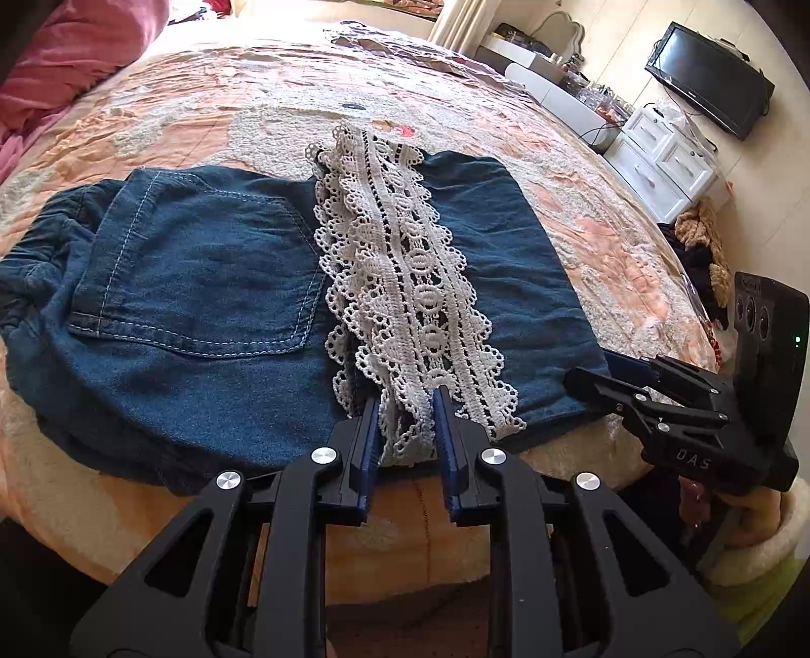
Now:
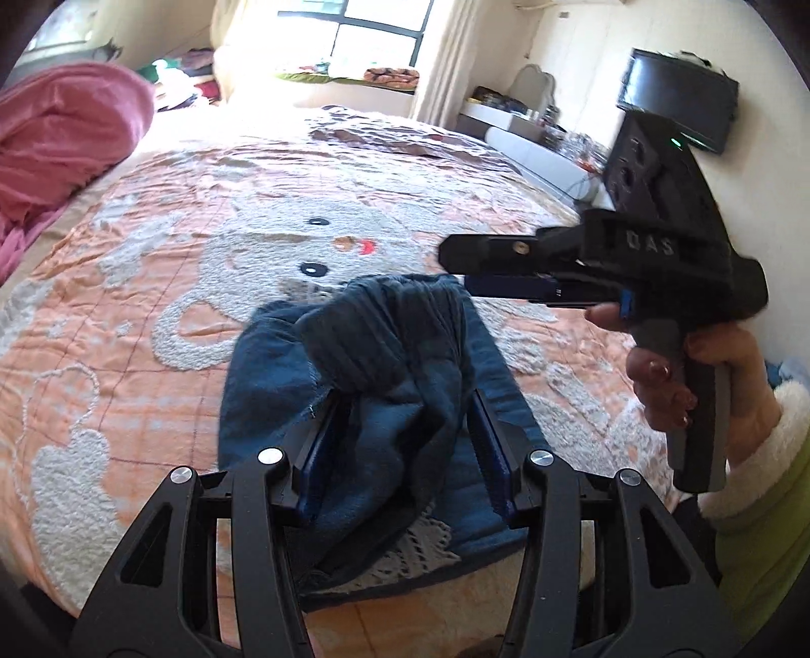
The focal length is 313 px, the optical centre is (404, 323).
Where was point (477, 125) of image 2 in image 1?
[497, 59]
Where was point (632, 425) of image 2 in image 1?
[651, 340]
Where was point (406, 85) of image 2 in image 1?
[428, 11]
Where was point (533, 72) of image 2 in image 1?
[562, 19]
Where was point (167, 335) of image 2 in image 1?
hidden
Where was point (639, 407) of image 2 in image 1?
[656, 325]
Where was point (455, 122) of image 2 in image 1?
[474, 52]
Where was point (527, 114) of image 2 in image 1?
[550, 57]
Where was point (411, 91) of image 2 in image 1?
[433, 18]
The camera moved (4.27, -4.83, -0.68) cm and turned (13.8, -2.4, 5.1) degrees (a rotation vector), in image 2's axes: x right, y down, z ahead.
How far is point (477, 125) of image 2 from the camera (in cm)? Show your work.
In image 1: (497, 59)
Lens distortion: too large to triangulate
Depth by eye ≈ 227.4 cm
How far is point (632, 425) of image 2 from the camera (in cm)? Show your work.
In image 1: (651, 340)
Lens distortion: too large to triangulate
Depth by eye ≈ 23.0 cm
